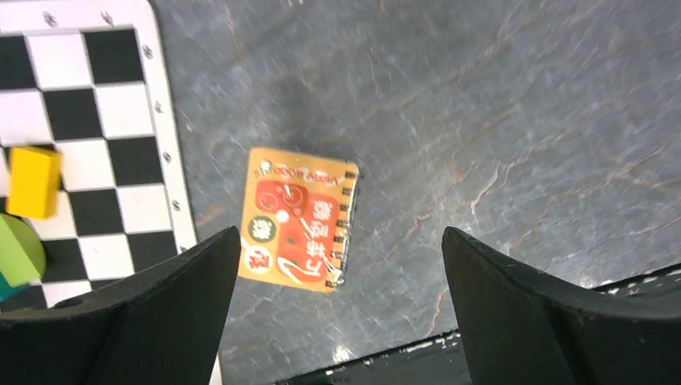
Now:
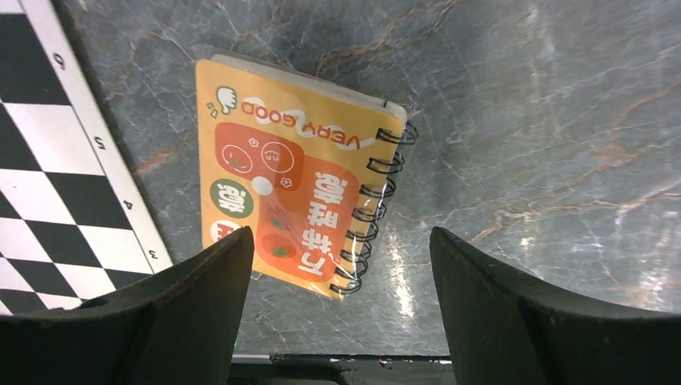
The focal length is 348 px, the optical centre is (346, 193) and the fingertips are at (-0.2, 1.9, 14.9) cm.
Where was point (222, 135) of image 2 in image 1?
[261, 188]
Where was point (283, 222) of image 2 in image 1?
[295, 239]
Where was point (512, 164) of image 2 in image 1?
[413, 187]
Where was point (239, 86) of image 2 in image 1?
[273, 158]
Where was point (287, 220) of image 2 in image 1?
[297, 237]
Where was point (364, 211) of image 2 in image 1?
[342, 220]
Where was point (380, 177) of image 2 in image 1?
[349, 199]
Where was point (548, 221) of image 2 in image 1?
[440, 218]
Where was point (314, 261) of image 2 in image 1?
[314, 264]
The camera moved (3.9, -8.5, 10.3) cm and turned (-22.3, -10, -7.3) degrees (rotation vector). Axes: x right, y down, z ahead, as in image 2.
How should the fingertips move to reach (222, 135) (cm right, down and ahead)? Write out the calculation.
Same point in image 1: (261, 188)
Lens distortion: small
With the camera's turn undone = (261, 188) rotated by (22.3, 10, 7.3) degrees = (330, 39)
Parallax in x = 330 - 222 = 108 px
Pixels from centre = 330 - 346 = -16 px
Depth = (focal length × move right - pixels from centre × move ahead) / parallax = (348 × 3.9 - (-16) × 10.3) / 108 = (1357.2 - (-164.8)) / 108 = 1522 / 108 = 14.1 cm
Right of the camera = (x - centre x) × depth / focal length = (222 - 346) × 14.1 / 348 = -5.0 cm
Down from the camera = (y - centre y) × depth / focal length = (135 - 193) × 14.1 / 348 = -2.4 cm
From the fingertips = (right, down, depth) - fingertips = (-5.0, -2.4, 14.1) - (-0.2, 1.9, 14.9) = (-4.8, -4.3, -0.8) cm
Between the fingers? no
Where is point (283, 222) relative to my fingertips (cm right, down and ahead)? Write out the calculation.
Same point in image 1: (295, 239)
Lens distortion: small
With the camera's turn undone = (295, 239) rotated by (22.3, 10, 7.3) degrees = (360, 98)
Parallax in y = 98 - 222 = -124 px
Pixels from centre = 98 - 193 = -95 px
Depth = (focal length × move down - pixels from centre × move ahead) / parallax = (348 × (-8.5) - (-95) × 10.3) / (-124) = (-2958 - (-978.5)) / (-124) = -1979.5 / (-124) = 16.0 cm
Right of the camera = (x - centre x) × depth / focal length = (283 - 346) × 16.0 / 348 = -2.9 cm
Down from the camera = (y - centre y) × depth / focal length = (222 - 193) × 16.0 / 348 = 1.3 cm
From the fingertips = (right, down, depth) - fingertips = (-2.9, 1.3, 16.0) - (-0.2, 1.9, 14.9) = (-2.7, -0.6, 1.1) cm
Between the fingers? maybe
